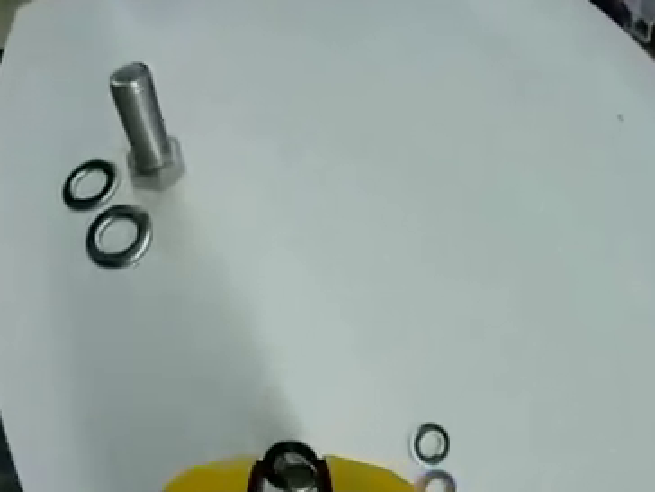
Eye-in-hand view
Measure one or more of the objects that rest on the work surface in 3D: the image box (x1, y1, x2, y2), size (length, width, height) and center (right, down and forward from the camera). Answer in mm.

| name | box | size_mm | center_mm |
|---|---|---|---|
| large silver bolt | [110, 61, 184, 189] | [33, 21, 70] | [-88, -57, 165] |

